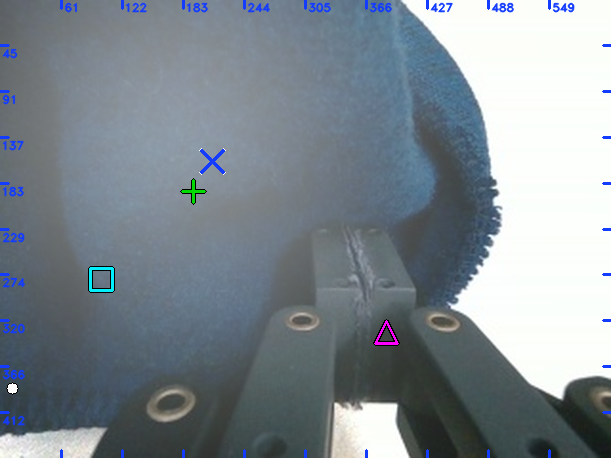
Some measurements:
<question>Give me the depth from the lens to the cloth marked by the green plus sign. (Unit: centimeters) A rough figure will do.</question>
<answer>9</answer>
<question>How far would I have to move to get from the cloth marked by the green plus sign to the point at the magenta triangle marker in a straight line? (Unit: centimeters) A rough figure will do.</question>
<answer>5</answer>
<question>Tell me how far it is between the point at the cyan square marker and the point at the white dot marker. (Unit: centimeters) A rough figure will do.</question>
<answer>3</answer>
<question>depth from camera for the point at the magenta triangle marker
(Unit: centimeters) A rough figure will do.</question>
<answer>8</answer>
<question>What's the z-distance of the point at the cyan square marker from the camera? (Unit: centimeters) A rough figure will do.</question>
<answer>9</answer>
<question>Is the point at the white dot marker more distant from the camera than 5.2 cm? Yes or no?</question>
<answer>yes</answer>
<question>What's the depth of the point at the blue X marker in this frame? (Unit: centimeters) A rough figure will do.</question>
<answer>9</answer>
